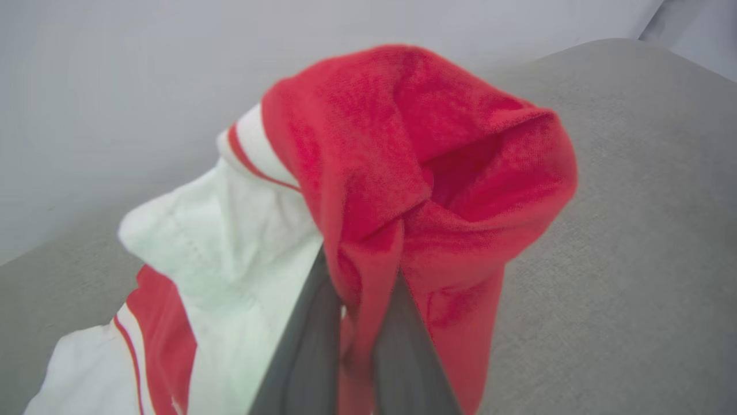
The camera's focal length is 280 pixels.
I need to know which of the spot at 363,22 and the spot at 620,210 is farther from the camera. Tell me briefly. The spot at 363,22 is the farther one.
For the spot at 117,52 and the spot at 632,187, whose distance to the camera is larger? Tell me briefly. The spot at 117,52 is farther.
Find the distance between the spot at 79,155 and the camera. Tell me briefly. Somewhere near 39.0 cm.
Any idea how far the spot at 117,52 is from the spot at 363,22? Tell me briefly. I'd say 32.3 cm.
